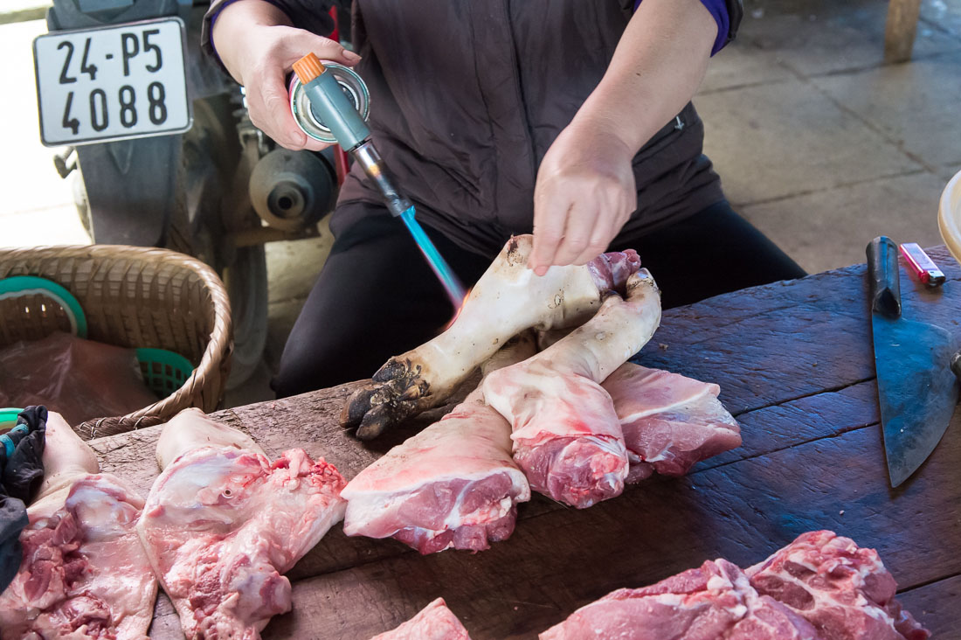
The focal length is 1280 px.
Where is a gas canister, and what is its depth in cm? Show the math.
Location: (315, 116)
Edges: (295, 120), (362, 81)
Span in the image = sqrt((362 - 295)^2 + (120 - 81)^2) = 78 px
Actual span: about 7.4 cm
Depth = focal length * actual span / span in the image = 1280 * 7.4 / 78 = 121.4 cm
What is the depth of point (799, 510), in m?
1.100
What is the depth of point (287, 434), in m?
1.192
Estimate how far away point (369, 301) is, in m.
1.405
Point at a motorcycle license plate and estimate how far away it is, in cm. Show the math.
Location: (113, 83)
Edges: (38, 94), (183, 69)
Span in the image = sqrt((183 - 38)^2 + (94 - 69)^2) = 147 px
Actual span: about 18.2 cm
Depth = focal length * actual span / span in the image = 1280 * 18.2 / 147 = 158.5 cm
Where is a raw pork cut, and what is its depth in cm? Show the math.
Location: (486, 330)
Edges: (344, 422), (635, 252)
Span in the image = sqrt((635 - 344)^2 + (422 - 252)^2) = 337 px
Actual span: about 31.6 cm
Depth = focal length * actual span / span in the image = 1280 * 31.6 / 337 = 120.0 cm
